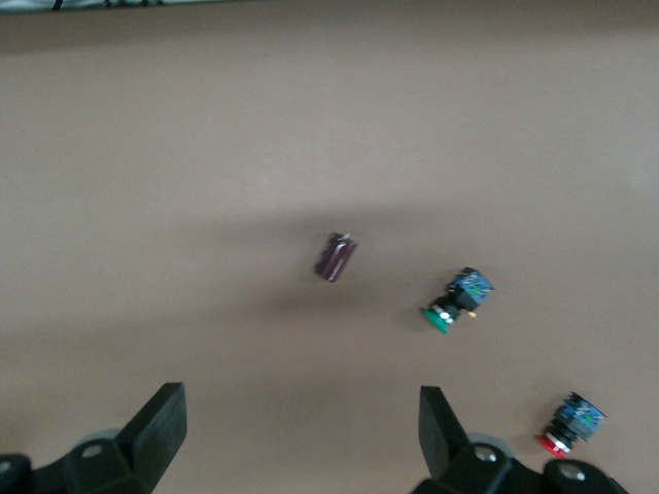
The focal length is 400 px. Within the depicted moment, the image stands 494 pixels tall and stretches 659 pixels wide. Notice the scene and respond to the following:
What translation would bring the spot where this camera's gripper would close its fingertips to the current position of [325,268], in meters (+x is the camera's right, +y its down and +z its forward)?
(0.004, -0.038, 0.284)

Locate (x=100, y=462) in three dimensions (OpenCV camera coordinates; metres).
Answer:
(-0.059, 0.055, 0.101)

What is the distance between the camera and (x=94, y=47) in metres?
0.430

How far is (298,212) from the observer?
461 millimetres

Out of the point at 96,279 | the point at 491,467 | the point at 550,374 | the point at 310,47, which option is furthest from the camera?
the point at 550,374

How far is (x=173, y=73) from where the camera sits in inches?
17.16

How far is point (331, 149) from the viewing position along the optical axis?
1.484 ft

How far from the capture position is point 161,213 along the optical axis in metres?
0.457

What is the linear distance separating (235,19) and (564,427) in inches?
24.35

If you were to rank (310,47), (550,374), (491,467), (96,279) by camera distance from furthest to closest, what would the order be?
(550,374) > (96,279) > (310,47) > (491,467)

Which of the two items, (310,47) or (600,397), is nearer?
(310,47)

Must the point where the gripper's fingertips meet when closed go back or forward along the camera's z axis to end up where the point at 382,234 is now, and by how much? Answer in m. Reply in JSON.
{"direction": "forward", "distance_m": 0.304}

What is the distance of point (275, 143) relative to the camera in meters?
0.450

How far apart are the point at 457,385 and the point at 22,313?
53.5 centimetres

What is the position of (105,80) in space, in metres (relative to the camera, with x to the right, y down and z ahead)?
(-0.250, -0.185, 0.435)

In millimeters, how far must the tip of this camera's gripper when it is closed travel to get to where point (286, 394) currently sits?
354

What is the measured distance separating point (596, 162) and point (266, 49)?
401mm

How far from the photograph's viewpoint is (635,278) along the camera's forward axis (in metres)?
0.486

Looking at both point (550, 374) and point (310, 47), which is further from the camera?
point (550, 374)

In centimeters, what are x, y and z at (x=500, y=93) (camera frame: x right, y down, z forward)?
(19.1, -17.7, 44.9)

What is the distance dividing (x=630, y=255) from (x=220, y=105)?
1.698 ft

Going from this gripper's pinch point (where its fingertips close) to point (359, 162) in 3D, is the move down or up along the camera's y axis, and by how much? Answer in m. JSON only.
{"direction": "up", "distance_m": 0.159}

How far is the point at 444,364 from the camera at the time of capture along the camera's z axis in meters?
0.494

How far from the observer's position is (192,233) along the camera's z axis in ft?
1.512

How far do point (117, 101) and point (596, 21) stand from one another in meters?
0.541

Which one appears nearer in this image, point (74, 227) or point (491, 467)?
point (491, 467)

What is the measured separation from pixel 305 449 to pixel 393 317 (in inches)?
8.06
